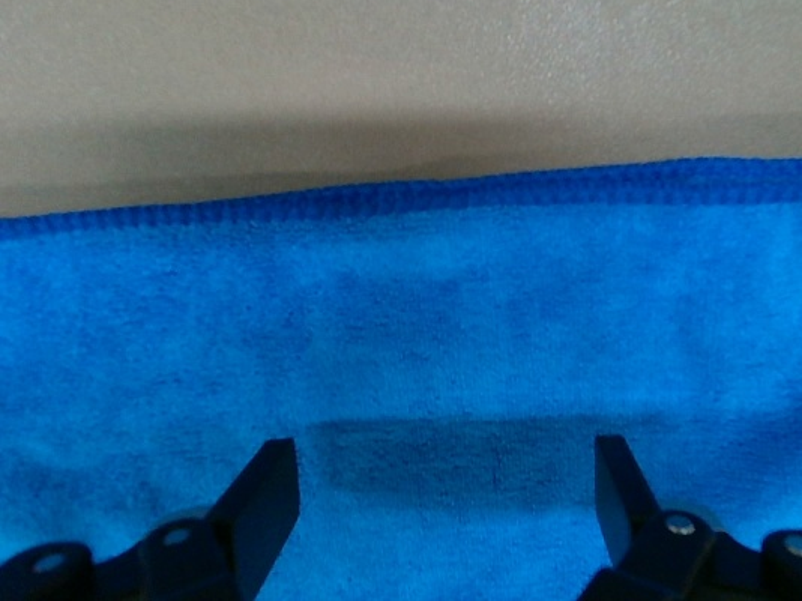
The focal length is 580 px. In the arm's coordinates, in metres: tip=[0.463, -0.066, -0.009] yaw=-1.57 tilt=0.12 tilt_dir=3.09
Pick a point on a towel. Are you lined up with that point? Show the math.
Towel: pixel (742, 316)
Where the gripper would land: (445, 454)
Offset right in the picture ≈ 0.077 m
Offset up in the picture ≈ 0.042 m
Picture right, in the arm's axes = (cos(yaw), sin(yaw)) = (cos(-1.57), sin(-1.57)) = (0.001, -1.000)
Picture up, in the arm's axes = (-sin(yaw), cos(yaw)) = (1.000, 0.001)
Move = offset right × picture right + offset up × picture up = 0.077 × (0.001, -1.000) + 0.042 × (1.000, 0.001) = (0.042, -0.077) m
Goal = tip + move = (0.463, -0.066) + (0.042, -0.077) = (0.505, -0.143) m
Distance to move = √(0.042² + (-0.077)²) = 0.088 m
Lined up (within 0.02 m)? 0.088 ≥ 0.02, so no
